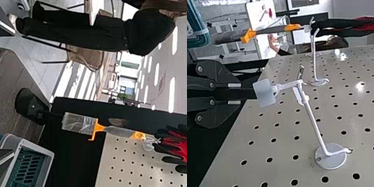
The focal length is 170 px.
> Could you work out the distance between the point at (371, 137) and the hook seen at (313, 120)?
The vector from the point at (371, 137) to the hook seen at (313, 120) has a length of 8.2cm.
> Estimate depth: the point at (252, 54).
In camera coordinates, the point at (252, 54) has a depth of 161.3cm.
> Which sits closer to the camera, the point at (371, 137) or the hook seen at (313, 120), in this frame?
Between the point at (371, 137) and the hook seen at (313, 120), the one that comes first in depth is the hook seen at (313, 120).
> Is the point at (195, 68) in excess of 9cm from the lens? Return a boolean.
True
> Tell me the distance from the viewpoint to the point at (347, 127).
From the lens, the point at (347, 127) is about 20.4cm away.
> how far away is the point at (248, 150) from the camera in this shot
The z-distance from the camera to the point at (248, 150) is 21.2cm.
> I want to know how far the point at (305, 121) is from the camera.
The z-distance from the camera to the point at (305, 121) is 23.2cm.
